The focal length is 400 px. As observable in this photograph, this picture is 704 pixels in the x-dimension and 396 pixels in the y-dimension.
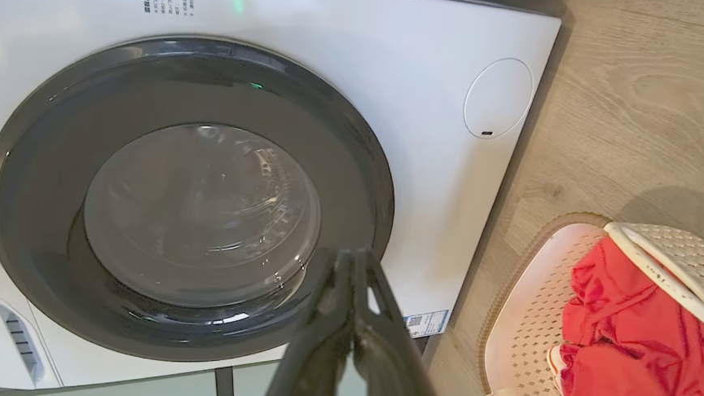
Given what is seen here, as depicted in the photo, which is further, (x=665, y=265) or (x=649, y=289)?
(x=649, y=289)

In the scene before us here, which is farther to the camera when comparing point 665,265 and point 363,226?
point 363,226

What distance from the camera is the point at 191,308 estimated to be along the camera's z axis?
23.78 inches

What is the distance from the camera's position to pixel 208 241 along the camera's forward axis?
571mm

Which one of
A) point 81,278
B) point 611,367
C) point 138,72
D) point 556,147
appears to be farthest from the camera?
point 556,147

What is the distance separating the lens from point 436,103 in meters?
0.543

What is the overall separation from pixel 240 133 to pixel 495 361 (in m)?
0.437

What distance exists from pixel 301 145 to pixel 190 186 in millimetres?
158

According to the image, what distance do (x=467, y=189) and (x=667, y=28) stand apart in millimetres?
318

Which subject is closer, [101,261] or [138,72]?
[138,72]

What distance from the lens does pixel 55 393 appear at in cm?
61.6

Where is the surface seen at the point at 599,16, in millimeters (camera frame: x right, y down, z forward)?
(324, -238, 520)

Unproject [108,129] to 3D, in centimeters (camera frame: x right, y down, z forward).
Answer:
(-25.7, -7.2, 41.6)

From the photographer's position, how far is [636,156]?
47.7 centimetres

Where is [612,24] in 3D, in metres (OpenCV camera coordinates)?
(0.330, -0.221, 0.503)

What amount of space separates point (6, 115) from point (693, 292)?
2.088 feet

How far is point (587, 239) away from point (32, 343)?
732mm

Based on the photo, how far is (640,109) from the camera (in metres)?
0.471

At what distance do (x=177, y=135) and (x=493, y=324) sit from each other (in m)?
0.453

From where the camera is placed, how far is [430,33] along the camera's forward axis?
0.493 meters

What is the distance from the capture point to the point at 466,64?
528 mm

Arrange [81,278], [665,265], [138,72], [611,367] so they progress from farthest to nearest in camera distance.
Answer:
[81,278], [611,367], [138,72], [665,265]

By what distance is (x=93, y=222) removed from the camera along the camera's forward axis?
490mm
